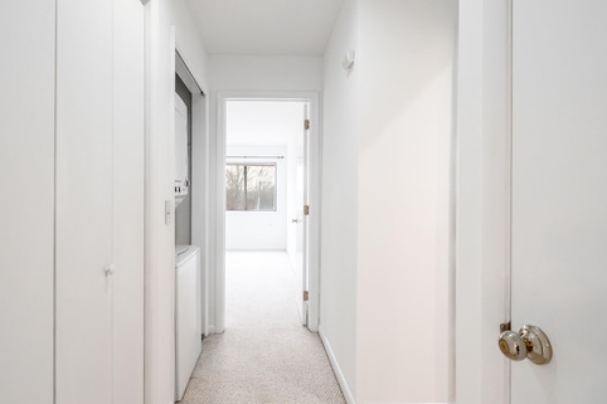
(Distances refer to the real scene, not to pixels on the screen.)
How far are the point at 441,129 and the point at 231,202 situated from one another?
6878 mm

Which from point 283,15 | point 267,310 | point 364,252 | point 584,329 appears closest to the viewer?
point 584,329

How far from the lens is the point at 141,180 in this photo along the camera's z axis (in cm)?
145

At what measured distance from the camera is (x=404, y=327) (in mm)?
1949

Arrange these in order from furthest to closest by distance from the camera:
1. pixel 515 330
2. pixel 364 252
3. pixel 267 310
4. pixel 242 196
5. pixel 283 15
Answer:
pixel 242 196, pixel 267 310, pixel 283 15, pixel 364 252, pixel 515 330

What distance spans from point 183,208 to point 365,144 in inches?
67.7

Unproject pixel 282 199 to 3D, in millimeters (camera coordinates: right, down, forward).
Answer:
(-523, -48, 8419)

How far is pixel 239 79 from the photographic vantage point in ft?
10.0

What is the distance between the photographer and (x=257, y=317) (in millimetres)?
3521

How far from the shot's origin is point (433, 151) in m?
1.96

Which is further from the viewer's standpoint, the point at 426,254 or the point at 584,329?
the point at 426,254

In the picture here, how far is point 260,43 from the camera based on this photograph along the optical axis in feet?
9.43

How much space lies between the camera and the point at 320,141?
3.11m

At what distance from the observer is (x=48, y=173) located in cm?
79

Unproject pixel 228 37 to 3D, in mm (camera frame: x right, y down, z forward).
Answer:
(-591, -1279, 2737)

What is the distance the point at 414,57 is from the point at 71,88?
5.45ft

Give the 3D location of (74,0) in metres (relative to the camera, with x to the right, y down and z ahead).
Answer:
(-0.62, -0.54, 0.92)

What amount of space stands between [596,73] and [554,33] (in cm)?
13

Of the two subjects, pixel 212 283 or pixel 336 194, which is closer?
pixel 336 194

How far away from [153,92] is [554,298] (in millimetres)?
1535

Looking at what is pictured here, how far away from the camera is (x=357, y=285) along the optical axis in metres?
1.93

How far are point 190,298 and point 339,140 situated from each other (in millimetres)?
1461

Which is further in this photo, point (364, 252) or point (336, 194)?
point (336, 194)
